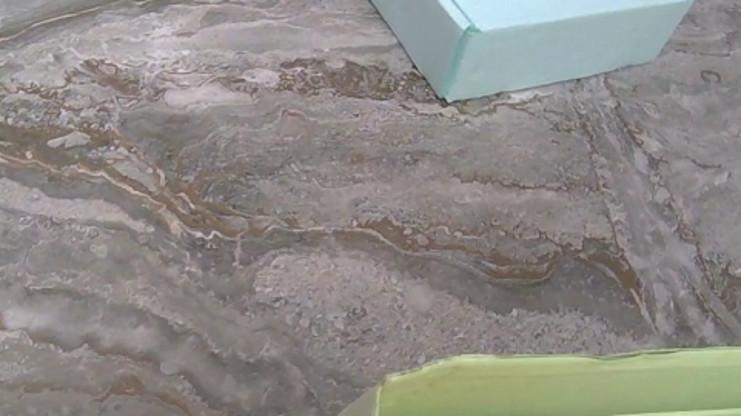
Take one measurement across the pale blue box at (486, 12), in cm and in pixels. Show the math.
Real span ≈ 16.6 cm
Opposite edges: (379, 12), (686, 12)
Apparent span = 686 - 379 = 307 px
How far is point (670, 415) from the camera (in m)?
0.124
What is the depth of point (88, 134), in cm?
25.5
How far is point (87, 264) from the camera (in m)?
0.223
